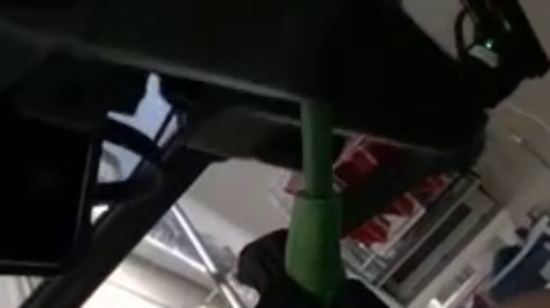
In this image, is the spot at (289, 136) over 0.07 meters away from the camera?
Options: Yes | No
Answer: Yes
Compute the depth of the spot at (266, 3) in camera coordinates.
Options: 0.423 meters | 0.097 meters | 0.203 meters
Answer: 0.097 meters
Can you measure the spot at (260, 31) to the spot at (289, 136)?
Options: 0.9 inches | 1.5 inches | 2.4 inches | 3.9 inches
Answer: 2.4 inches
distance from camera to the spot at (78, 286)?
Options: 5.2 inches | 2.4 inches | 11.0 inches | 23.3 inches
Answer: 23.3 inches
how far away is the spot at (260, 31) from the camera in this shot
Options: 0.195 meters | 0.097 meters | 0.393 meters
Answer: 0.097 meters
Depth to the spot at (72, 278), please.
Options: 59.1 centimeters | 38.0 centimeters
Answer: 59.1 centimeters
